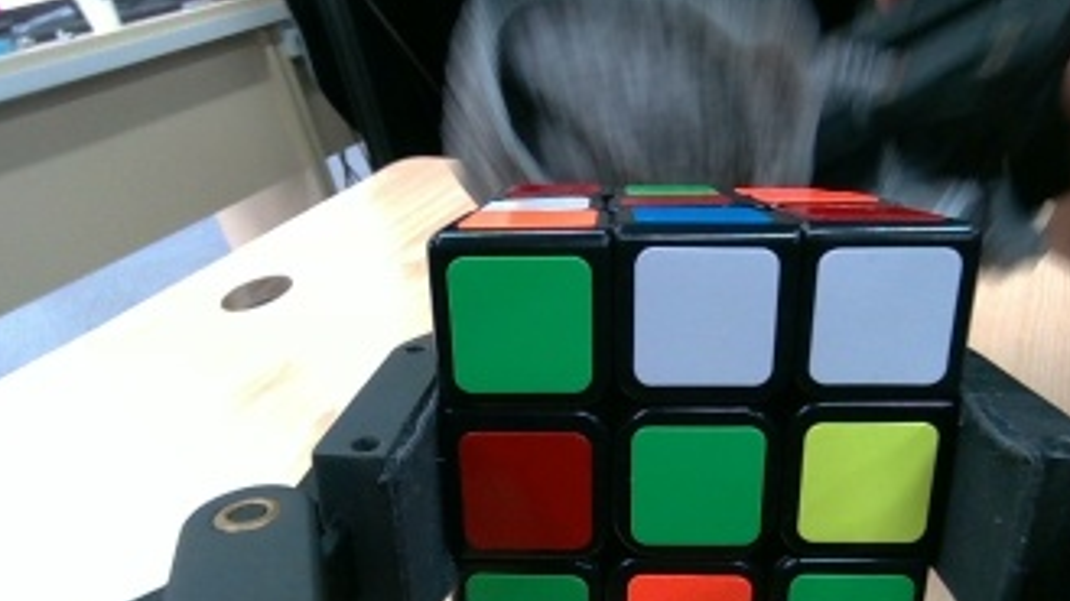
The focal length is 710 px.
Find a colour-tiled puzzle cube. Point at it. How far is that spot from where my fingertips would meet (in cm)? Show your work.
Where the fingertips would meet: at (666, 379), depth: about 11.2 cm
Colour-tiled puzzle cube: at (704, 336), depth: about 8.0 cm
Ahead = object depth - fingertip depth = 8.0 - 11.2 = -3.2 cm
Right of the fingertips: about 0.1 cm
Down from the fingertips: about -0.5 cm
Total distance = sqrt(ahead^2 + right^2 + down^2) = sqrt((-3.2)^2 + 0.1^2 + (-0.5)^2) = 3.2 cm
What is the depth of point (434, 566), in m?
0.08
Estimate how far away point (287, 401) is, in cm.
36.8
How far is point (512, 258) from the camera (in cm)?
7.9
